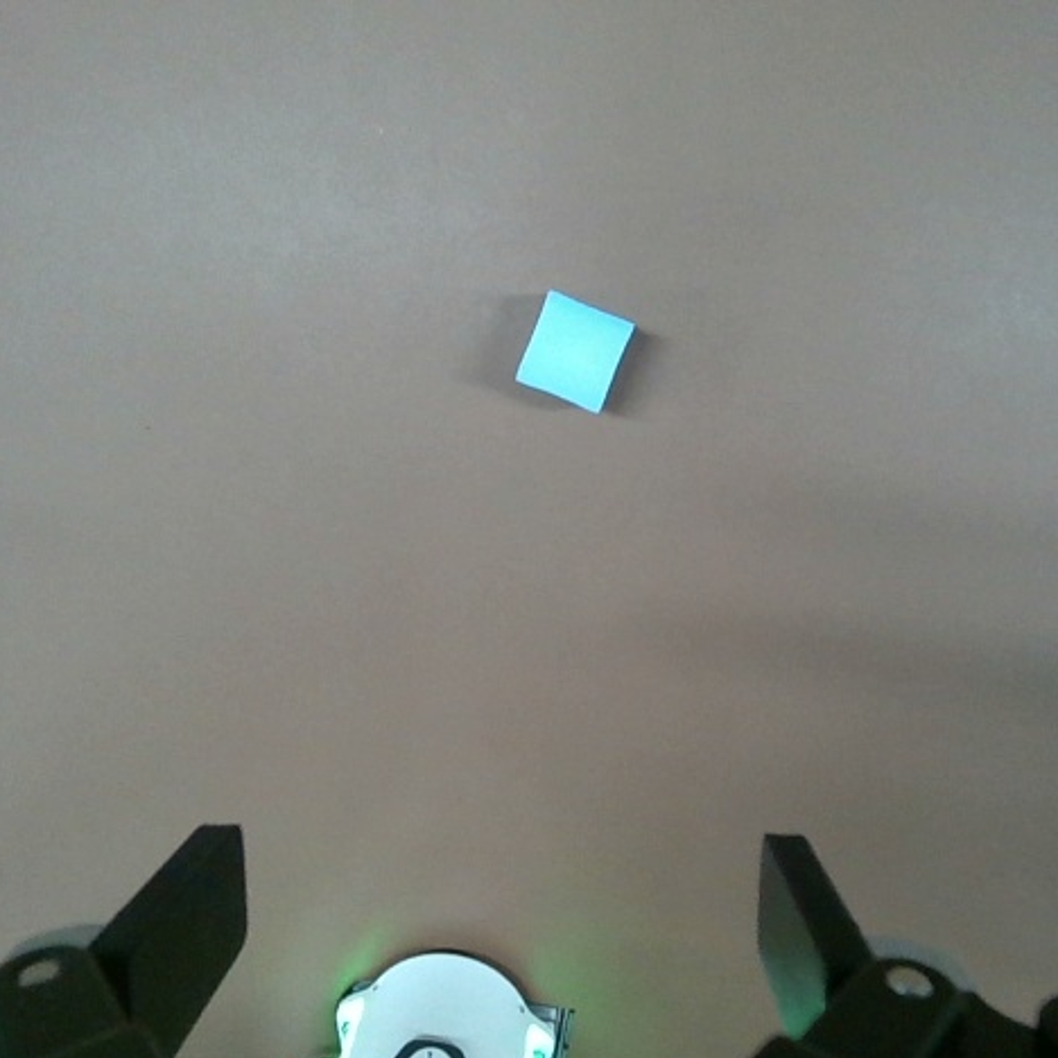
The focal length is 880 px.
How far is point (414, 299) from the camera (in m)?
0.621
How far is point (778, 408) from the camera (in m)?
0.626
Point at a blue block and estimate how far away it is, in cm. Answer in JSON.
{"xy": [579, 340], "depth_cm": 56.0}
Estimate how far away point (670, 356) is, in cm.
62.2
